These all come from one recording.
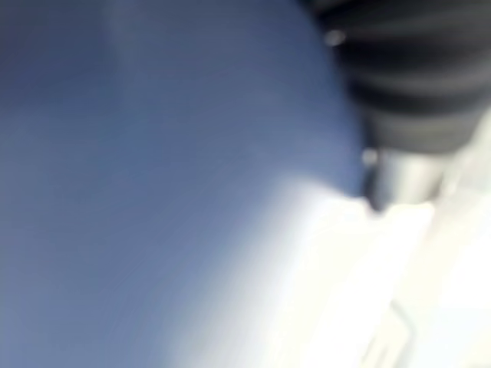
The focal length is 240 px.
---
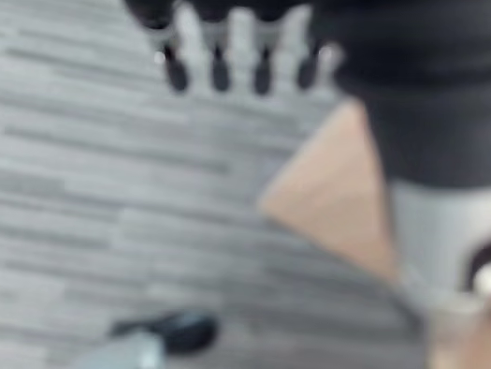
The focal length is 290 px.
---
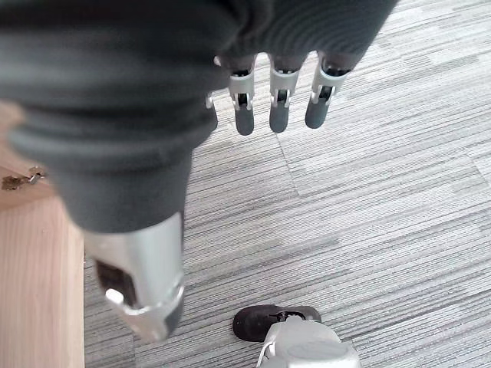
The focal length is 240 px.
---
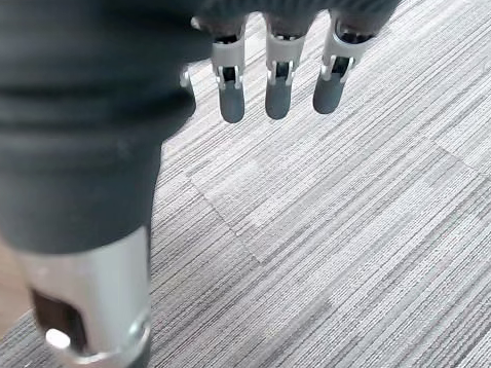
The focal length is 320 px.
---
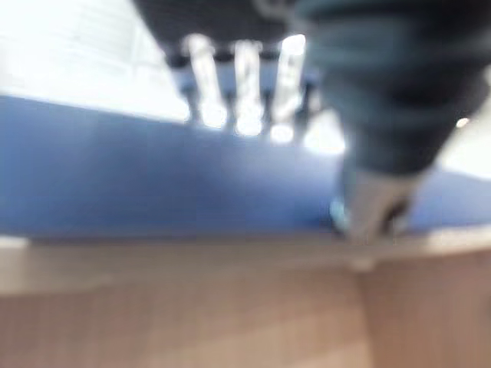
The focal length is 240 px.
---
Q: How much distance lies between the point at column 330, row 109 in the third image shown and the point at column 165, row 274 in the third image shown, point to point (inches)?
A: approximately 26.9 in
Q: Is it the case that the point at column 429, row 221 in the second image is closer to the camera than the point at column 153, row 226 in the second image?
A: yes
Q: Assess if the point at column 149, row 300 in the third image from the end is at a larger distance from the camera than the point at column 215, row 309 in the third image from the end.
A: no
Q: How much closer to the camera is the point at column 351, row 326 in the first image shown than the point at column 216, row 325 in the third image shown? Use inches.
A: 13.5 in
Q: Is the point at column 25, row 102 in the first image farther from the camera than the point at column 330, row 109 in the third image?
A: no
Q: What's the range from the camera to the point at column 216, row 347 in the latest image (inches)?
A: approximately 13.7 in
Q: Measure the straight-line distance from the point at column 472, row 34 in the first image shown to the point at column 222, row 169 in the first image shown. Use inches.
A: approximately 4.1 in
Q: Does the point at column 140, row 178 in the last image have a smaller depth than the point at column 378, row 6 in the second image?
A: no
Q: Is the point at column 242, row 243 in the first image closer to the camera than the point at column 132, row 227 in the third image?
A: no
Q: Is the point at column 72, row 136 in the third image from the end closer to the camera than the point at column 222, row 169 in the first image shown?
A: yes
